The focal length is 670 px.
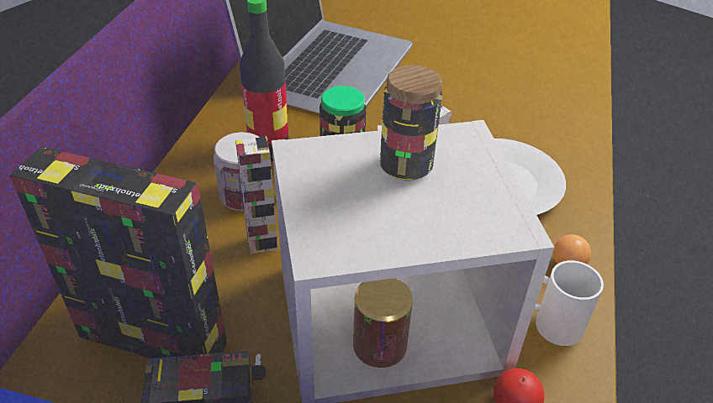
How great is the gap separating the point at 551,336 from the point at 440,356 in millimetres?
166

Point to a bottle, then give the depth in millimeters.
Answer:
(263, 80), 1118 millimeters

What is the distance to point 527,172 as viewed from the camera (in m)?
1.23

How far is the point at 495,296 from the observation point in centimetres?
89.9

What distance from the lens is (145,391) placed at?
797mm

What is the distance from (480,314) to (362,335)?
0.662ft

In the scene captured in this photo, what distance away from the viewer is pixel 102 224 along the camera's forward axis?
29.41 inches

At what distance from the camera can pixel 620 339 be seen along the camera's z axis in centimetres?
204.7

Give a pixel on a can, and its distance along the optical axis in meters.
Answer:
[382,321], 0.825 meters

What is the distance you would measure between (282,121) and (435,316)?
0.46 m

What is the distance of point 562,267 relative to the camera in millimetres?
933

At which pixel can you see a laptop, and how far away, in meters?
(319, 51), 1.507 meters

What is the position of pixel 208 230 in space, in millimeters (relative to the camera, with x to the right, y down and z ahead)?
(-243, 48, 1104)

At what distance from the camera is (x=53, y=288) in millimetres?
1174

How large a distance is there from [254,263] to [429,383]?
13.27 inches

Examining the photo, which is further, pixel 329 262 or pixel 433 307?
pixel 433 307

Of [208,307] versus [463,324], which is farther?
[463,324]

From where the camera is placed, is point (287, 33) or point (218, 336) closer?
point (218, 336)

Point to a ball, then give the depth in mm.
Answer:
(572, 249), 1019 mm

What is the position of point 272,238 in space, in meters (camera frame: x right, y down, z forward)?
(-0.131, 0.057, 1.053)

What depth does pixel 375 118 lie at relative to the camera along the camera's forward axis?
1.34m
